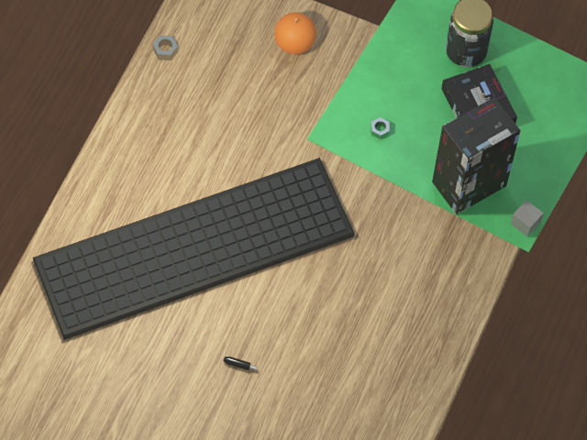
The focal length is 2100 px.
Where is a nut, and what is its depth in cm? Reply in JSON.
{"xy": [168, 53], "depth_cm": 308.1}
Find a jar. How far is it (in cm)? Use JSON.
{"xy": [470, 32], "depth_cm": 301.1}
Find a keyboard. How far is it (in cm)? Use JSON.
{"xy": [192, 247], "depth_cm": 294.4}
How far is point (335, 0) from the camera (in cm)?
403.8
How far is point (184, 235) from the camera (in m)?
2.956
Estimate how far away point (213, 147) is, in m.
3.034
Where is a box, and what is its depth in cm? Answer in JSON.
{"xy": [475, 155], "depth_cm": 284.5}
